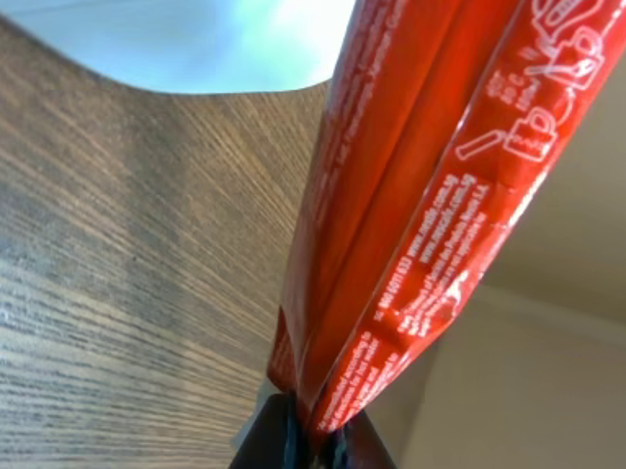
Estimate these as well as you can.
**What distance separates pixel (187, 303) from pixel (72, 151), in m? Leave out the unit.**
0.071

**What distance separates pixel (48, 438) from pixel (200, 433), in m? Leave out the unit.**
0.080

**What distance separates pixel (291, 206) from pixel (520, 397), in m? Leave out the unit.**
0.604

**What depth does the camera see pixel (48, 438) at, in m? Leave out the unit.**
0.134

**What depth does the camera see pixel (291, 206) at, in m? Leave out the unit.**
0.228

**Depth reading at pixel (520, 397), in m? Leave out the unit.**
0.707

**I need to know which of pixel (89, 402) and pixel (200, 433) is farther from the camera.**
pixel (200, 433)

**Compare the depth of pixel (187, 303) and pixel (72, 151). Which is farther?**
pixel (187, 303)

